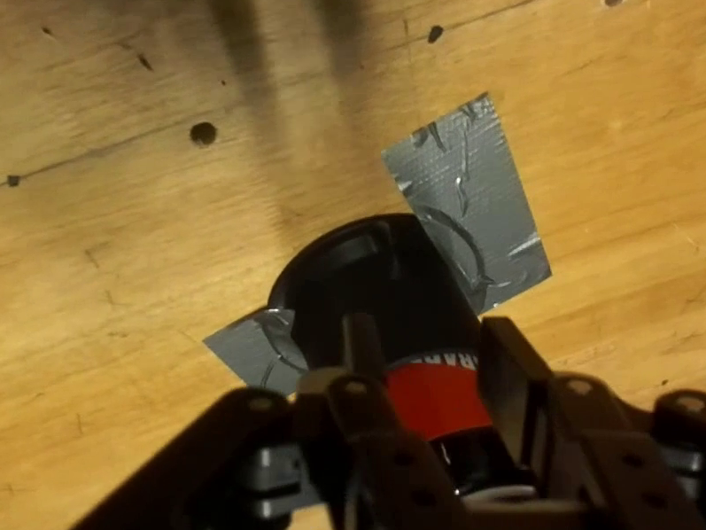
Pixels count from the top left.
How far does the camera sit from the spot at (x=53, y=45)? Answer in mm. 200 mm
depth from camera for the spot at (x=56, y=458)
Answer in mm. 339 mm
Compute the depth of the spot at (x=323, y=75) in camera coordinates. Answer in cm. 23.5 cm
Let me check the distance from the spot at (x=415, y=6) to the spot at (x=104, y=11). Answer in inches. 4.1 in
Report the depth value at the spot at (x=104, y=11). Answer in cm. 19.8 cm
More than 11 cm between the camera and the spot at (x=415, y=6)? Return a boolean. true
